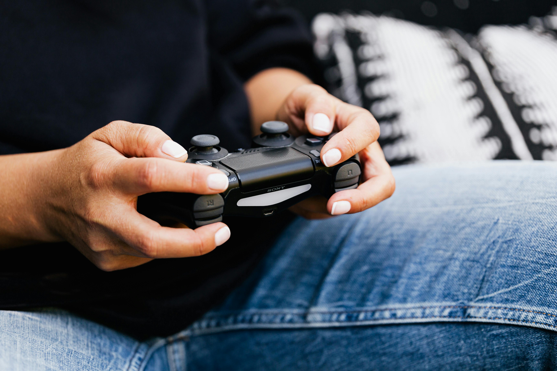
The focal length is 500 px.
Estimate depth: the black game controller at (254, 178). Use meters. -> 0.30 m
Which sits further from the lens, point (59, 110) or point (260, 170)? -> point (59, 110)
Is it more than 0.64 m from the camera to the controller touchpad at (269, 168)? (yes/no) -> no
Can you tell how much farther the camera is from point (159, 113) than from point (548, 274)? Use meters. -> 0.11 m
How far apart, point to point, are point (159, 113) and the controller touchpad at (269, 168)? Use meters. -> 0.16 m
